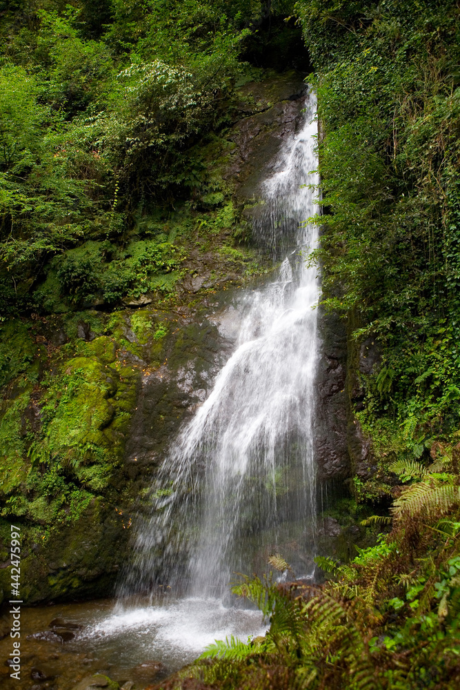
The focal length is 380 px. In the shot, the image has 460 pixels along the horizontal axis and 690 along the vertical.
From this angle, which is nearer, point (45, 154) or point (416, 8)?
point (416, 8)

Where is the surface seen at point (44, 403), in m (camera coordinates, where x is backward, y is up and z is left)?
(-7.60, -1.18, 3.70)

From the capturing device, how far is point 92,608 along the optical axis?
579cm

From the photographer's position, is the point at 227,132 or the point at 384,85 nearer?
the point at 384,85

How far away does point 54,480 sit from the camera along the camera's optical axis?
6.66 metres

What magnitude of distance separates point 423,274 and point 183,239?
22.6ft

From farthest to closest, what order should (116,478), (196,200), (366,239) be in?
(196,200) → (116,478) → (366,239)

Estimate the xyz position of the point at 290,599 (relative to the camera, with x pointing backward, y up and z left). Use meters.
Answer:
(-2.63, -1.76, -0.42)

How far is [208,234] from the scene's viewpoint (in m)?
10.4

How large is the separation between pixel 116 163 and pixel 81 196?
1.84m

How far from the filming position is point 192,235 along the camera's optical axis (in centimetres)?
1058

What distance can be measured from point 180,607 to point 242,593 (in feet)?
10.1

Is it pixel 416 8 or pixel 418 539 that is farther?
pixel 416 8

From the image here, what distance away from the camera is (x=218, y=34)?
1189cm

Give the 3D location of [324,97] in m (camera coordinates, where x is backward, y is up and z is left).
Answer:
(-7.11, 4.62, -1.76)

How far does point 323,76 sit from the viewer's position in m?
7.70

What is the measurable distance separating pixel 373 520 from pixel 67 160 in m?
10.4

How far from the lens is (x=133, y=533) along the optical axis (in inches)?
249

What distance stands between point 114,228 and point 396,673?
35.0 feet

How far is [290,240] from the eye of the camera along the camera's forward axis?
30.7ft

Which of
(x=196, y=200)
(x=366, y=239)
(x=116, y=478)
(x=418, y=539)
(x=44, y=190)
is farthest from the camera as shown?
(x=196, y=200)

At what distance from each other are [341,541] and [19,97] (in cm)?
1129

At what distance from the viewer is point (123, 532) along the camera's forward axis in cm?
631
